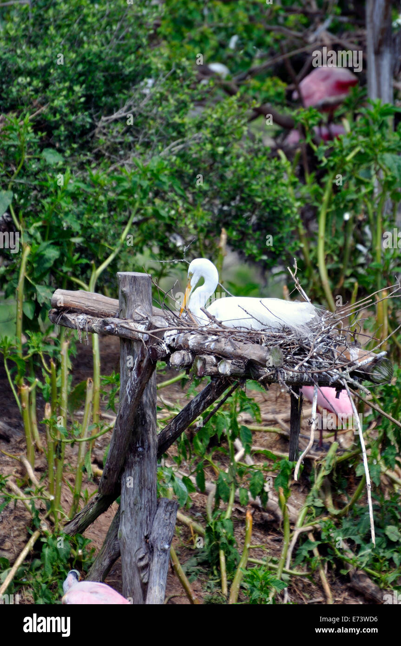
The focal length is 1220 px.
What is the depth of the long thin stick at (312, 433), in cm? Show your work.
Edge pixels: (317, 386), (295, 481)
True size ≈ 36.7 cm
Apparent size = √((317 − 295)² + (481 − 386)²) = 98 px
Depth = focal length × true size ÷ apparent size = 1220 × 36.7 ÷ 98 = 456.9 cm
